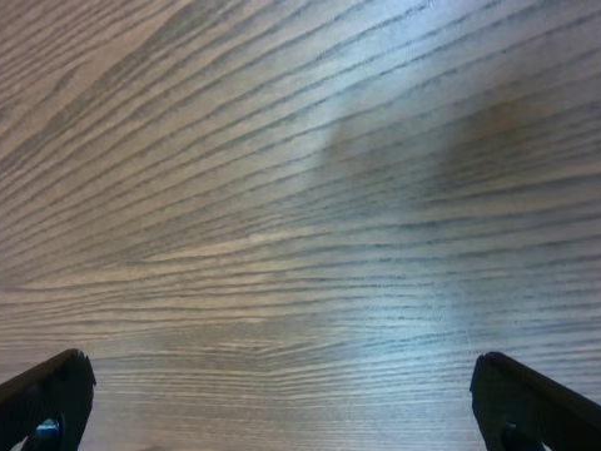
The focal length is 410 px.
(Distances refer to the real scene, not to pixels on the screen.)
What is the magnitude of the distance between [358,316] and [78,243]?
0.643 feet

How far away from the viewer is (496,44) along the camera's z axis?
159mm

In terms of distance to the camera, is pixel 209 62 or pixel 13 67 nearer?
pixel 209 62

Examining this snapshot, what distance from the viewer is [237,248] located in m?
0.23

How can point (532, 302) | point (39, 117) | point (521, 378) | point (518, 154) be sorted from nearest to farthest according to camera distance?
point (521, 378), point (518, 154), point (532, 302), point (39, 117)

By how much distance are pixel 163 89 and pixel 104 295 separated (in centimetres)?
15.9

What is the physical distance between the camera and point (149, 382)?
30.6cm

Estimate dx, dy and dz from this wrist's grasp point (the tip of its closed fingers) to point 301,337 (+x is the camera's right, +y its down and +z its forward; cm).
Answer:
(0.5, 3.2, 14.8)

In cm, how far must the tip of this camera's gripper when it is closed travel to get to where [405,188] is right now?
12.1

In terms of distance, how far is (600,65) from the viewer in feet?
0.50

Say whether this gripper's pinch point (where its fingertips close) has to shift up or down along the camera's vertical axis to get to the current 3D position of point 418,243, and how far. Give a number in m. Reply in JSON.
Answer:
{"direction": "up", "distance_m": 0.026}

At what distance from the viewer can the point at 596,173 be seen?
0.543ft

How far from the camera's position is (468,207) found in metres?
0.18

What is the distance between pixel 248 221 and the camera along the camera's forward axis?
22.4 centimetres

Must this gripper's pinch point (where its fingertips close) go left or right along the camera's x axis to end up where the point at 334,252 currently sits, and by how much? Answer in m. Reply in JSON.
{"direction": "right", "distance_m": 0.022}

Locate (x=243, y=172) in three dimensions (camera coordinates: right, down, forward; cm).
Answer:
(-3.0, -2.8, 21.4)

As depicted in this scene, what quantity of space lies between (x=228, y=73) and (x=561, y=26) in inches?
5.44

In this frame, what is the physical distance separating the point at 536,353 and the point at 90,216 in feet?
0.88

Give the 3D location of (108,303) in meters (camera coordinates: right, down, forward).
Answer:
(-0.139, 0.057, 0.287)

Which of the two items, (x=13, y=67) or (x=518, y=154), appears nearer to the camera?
(x=518, y=154)

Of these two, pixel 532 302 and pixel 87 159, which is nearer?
pixel 532 302

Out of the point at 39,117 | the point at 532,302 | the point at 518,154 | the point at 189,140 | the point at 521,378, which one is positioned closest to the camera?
the point at 521,378

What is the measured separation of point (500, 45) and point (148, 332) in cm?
26.8

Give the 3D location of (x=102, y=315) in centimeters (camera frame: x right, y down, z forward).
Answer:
(-14.8, 6.7, 29.5)

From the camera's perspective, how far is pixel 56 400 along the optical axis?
0.256ft

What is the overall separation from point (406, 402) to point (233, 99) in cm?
19.3

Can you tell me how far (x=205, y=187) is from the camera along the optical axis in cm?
22.5
